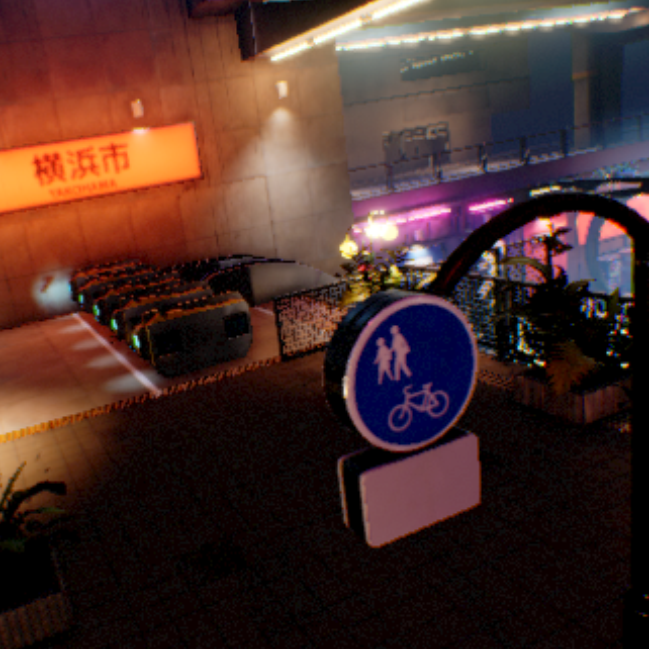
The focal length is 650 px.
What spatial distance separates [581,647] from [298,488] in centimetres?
322

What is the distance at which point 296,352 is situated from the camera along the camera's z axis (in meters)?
11.5

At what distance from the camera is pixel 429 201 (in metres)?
29.1

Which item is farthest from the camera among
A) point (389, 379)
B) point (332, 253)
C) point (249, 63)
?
point (332, 253)

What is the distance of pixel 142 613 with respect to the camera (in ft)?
18.1

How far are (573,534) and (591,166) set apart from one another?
30.8m

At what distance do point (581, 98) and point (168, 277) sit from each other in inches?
1592

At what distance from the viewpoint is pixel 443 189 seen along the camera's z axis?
29.4 meters

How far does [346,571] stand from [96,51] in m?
16.0

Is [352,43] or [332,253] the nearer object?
[332,253]

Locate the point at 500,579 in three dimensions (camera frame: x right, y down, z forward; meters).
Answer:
(1.41, 2.13, 5.75)

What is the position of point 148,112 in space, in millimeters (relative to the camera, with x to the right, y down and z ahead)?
(-5092, -6094, 17935)

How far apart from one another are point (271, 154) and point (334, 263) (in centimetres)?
426

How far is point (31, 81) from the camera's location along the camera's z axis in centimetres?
1613

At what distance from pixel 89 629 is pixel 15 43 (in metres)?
15.7

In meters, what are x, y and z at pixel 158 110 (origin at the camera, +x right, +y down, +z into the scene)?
(-4.83, -6.18, 18.08)

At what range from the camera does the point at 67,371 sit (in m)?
12.5

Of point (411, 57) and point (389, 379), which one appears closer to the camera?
point (389, 379)

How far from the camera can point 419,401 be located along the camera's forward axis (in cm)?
236

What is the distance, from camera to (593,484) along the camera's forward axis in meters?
7.07

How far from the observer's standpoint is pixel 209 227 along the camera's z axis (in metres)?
19.5

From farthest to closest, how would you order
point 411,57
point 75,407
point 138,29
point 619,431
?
point 411,57 → point 138,29 → point 75,407 → point 619,431
